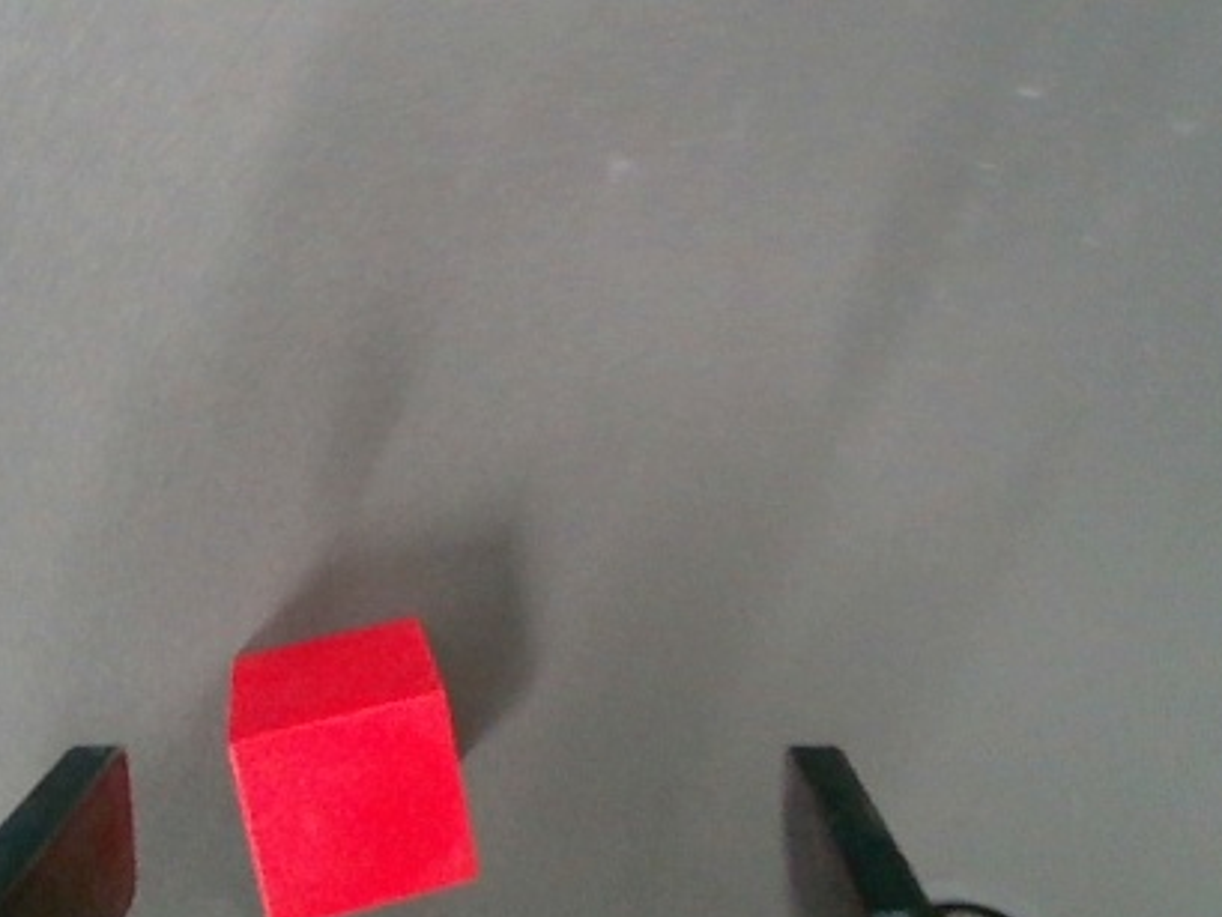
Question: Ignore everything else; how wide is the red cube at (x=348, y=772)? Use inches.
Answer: ~1.3in

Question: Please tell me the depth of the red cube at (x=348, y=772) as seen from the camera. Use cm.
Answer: ~17.3cm

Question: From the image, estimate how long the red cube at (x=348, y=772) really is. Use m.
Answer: ~0.048m

